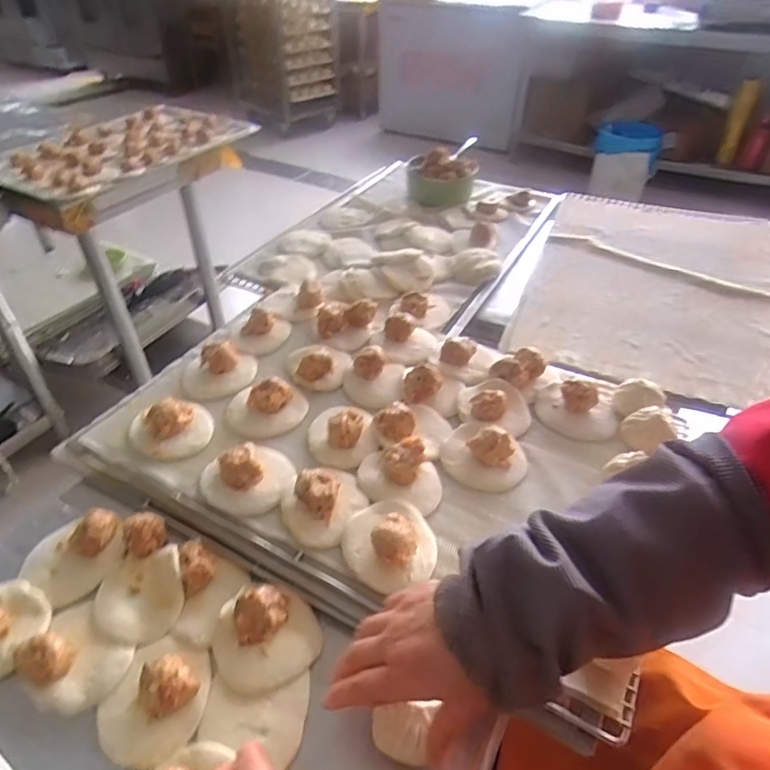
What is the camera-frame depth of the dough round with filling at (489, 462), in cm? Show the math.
Opposite edges: (439, 458), (526, 458)
True size across the line of sight ≈ 9.4 cm
Size in pixels = 526 − 439 = 87 px
Focal length ≈ 550 px
Depth = focal length × true size / size in pixels = 550 × 9.4 / 87 = 59.4 cm
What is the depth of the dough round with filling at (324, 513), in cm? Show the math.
Opposite edges: (347, 473), (297, 541)
True size across the line of sight ≈ 8.3 cm
Size in pixels = √((347 − 297)² + (541 − 473)²) = 84 px
Depth = focal length × true size / size in pixels = 550 × 8.3 / 84 = 54.3 cm
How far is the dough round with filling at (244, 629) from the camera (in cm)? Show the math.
Opposite edges: (265, 584), (265, 694)
True size across the line of sight ≈ 9.4 cm
Size in pixels = 694 − 584 = 110 px
Depth = focal length × true size / size in pixels = 550 × 9.4 / 110 = 47.0 cm
